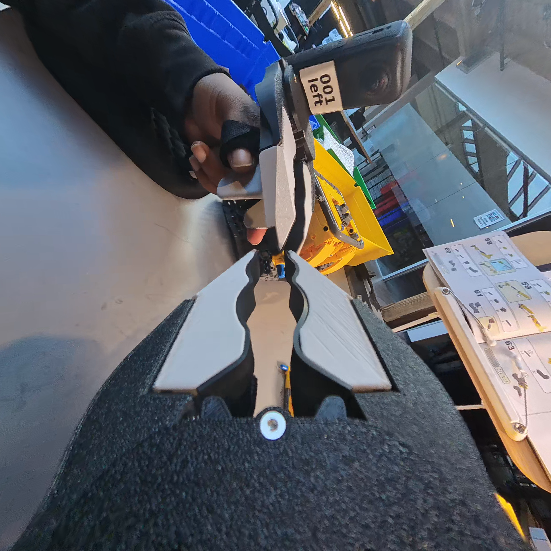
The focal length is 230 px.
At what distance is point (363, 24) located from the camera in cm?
484.5

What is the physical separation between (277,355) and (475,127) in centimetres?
584.3

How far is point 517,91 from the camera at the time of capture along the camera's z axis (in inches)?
146.35

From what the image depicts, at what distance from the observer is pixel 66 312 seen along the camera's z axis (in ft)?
0.455

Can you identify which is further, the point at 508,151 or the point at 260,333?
the point at 508,151

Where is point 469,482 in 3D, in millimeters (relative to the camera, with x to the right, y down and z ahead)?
(39, 42, 46)

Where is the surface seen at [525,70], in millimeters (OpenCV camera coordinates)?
(4041, -3325, 3744)

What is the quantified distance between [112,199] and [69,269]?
7.3 centimetres

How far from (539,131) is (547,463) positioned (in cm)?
520.9

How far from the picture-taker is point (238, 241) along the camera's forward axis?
0.926 feet

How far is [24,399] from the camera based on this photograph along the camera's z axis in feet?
0.370

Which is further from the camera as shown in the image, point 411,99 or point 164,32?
point 411,99

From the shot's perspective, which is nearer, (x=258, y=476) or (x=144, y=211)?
(x=258, y=476)

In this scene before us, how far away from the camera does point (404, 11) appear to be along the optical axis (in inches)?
183.48

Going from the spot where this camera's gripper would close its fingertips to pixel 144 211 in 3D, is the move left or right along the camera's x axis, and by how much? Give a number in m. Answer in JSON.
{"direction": "left", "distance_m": 0.119}

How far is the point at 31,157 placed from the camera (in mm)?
160

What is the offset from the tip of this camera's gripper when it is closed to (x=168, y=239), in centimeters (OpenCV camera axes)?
(-10.0, -1.9, 6.3)

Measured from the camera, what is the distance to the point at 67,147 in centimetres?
18.1

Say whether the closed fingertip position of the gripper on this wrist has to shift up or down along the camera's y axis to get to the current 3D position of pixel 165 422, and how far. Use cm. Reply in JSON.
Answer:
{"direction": "down", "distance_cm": 5.0}

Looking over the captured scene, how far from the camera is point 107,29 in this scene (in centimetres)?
19.3

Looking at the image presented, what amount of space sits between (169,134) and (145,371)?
0.904ft

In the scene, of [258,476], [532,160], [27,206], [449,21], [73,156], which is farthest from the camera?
[449,21]

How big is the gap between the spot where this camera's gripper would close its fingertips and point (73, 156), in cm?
18.1

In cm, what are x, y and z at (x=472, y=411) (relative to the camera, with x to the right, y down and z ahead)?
(144.9, 100.5, 170.3)

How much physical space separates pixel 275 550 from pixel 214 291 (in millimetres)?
77

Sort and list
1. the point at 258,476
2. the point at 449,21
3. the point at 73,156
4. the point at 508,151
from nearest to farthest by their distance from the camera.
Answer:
1. the point at 258,476
2. the point at 73,156
3. the point at 508,151
4. the point at 449,21

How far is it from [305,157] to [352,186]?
0.477 metres
